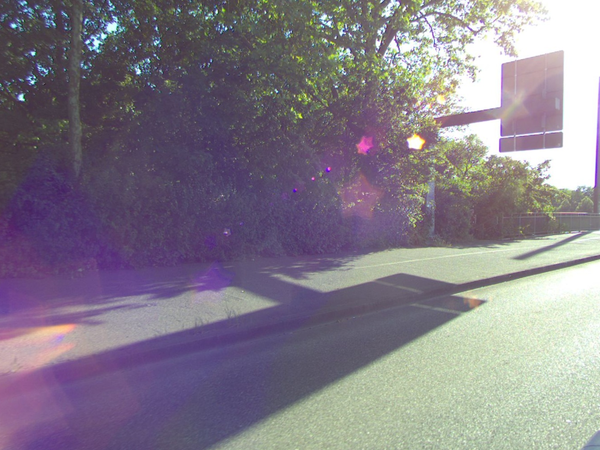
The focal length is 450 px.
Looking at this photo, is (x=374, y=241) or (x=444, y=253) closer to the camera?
(x=444, y=253)

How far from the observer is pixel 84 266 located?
7.95 meters

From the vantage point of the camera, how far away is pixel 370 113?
14047 mm

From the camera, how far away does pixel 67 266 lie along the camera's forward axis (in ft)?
26.0

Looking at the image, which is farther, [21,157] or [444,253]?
[444,253]

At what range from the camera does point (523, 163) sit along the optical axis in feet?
75.6

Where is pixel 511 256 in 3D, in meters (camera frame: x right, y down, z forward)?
(5.82, 0.83, 13.11)

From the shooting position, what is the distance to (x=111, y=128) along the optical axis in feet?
31.1

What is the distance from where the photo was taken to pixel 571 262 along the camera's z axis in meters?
13.5

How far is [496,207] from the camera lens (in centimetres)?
2262

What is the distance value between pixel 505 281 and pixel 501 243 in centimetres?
843

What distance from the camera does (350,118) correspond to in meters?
14.7

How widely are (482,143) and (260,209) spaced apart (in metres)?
17.3

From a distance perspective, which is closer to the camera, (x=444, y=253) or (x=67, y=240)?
(x=67, y=240)

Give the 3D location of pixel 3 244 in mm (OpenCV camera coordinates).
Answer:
(-5067, 324, 7169)

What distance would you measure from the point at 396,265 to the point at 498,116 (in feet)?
28.4

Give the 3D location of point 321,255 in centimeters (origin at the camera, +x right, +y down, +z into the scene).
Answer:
(52, 74, 1164)

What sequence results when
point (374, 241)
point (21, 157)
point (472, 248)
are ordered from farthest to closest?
point (472, 248) > point (374, 241) > point (21, 157)

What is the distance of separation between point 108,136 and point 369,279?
6239 mm

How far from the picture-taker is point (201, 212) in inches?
379

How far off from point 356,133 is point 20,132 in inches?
371

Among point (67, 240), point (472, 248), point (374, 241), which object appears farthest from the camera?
point (472, 248)

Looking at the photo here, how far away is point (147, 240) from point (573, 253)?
13050 mm
